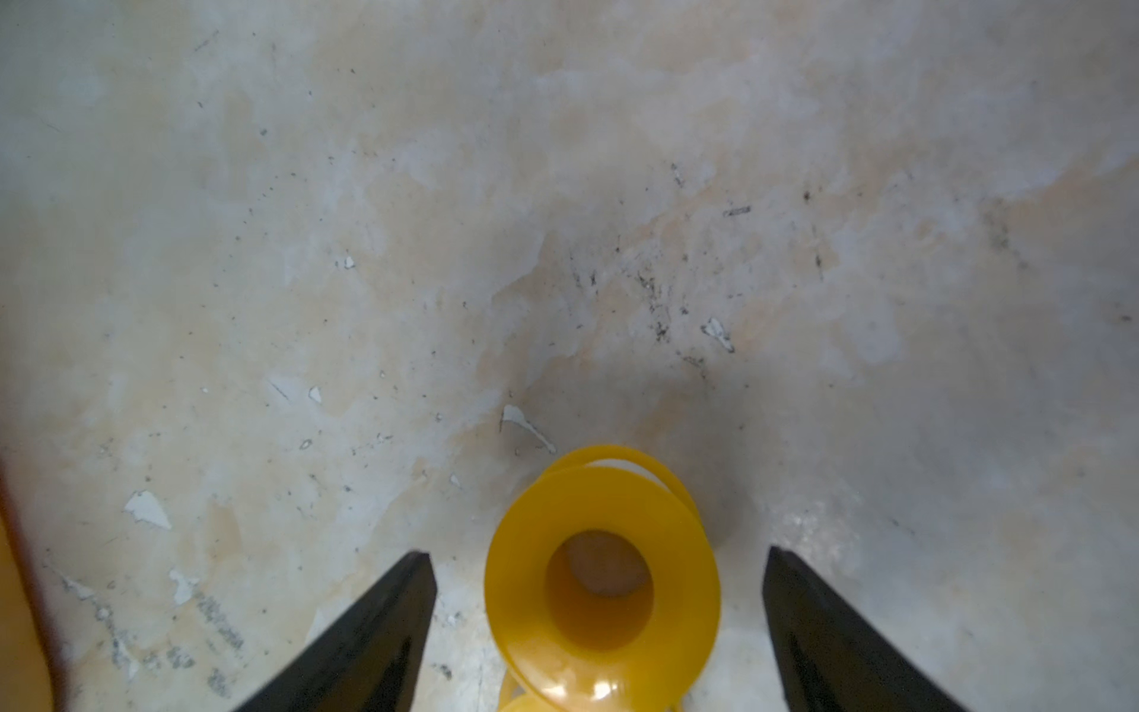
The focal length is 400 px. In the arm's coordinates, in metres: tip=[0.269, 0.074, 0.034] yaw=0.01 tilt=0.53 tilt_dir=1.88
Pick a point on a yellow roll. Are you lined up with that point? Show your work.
Yellow roll: at (595, 651)
Spot straight below the gripper: (599, 529)
Offset right in the picture ≈ 0.003 m
Offset up in the picture ≈ -0.017 m
Picture right, in the arm's axes = (cos(yaw), sin(yaw)) = (cos(0.01), sin(0.01)) = (1.000, 0.010)
Picture up, in the arm's axes = (-sin(yaw), cos(yaw)) = (-0.010, 1.000)
Move = offset right × picture right + offset up × picture up = 0.003 × (1.000, 0.010) + (-0.017) × (-0.010, 1.000) = (0.003, -0.017) m
Target = tip + move = (0.269, 0.074) + (0.003, -0.017) = (0.272, 0.057) m
Length of the move = √(0.003² + (-0.017)²) = 0.017 m
Lined up (within 0.02 m)? 0.017 < 0.02, so yes
